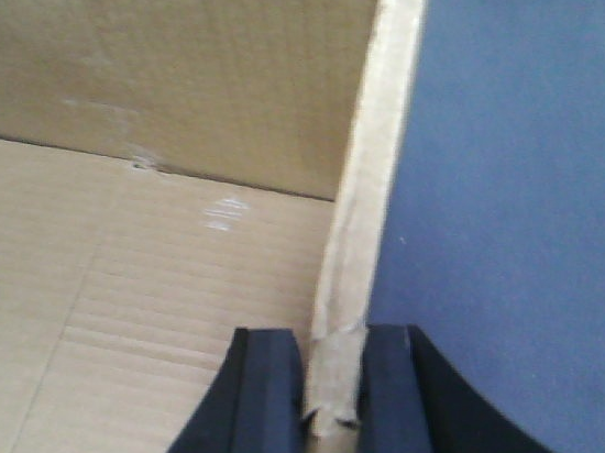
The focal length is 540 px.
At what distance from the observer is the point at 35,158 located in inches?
13.66

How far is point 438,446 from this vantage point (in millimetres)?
73

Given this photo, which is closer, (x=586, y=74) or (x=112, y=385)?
(x=112, y=385)

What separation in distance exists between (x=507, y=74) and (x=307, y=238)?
377 millimetres

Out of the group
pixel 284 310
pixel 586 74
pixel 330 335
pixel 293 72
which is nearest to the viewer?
pixel 330 335

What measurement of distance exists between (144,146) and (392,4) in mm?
227

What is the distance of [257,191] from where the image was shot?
13.13 inches

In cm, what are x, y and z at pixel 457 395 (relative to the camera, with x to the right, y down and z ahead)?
(2.3, 2.5, 8.1)

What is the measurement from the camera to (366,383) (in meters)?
0.089

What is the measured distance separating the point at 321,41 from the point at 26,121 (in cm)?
20.6

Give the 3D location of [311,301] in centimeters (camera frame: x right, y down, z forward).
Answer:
(0.5, 4.2, 30.4)

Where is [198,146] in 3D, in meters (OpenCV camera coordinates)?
(-0.059, -0.045, 0.308)

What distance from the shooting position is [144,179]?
1.111 ft

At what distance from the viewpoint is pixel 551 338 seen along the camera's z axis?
1.437 ft

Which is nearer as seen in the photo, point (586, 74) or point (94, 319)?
point (94, 319)

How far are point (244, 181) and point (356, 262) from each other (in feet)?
0.752

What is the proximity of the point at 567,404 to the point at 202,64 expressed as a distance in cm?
36.4

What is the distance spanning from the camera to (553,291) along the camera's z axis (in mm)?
457

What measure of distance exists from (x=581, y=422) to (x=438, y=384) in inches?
15.43

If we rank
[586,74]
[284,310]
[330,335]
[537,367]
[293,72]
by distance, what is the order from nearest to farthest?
[330,335] → [293,72] → [284,310] → [537,367] → [586,74]

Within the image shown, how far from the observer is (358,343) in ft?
0.325

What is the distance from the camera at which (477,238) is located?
0.474m
